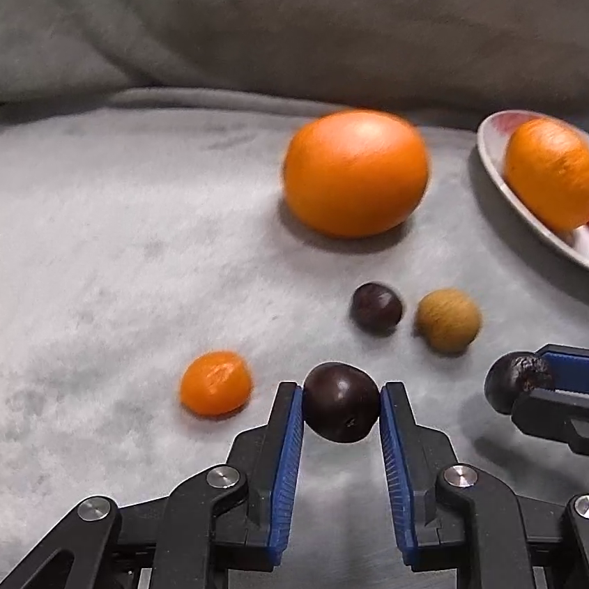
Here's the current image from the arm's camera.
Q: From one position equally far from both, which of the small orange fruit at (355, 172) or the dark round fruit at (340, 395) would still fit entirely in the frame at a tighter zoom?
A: the dark round fruit
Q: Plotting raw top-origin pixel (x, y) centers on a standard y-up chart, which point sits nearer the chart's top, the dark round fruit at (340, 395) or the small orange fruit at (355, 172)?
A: the dark round fruit
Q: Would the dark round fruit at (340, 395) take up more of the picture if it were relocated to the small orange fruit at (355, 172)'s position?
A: no
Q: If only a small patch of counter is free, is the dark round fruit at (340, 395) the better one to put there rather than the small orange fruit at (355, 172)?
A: yes
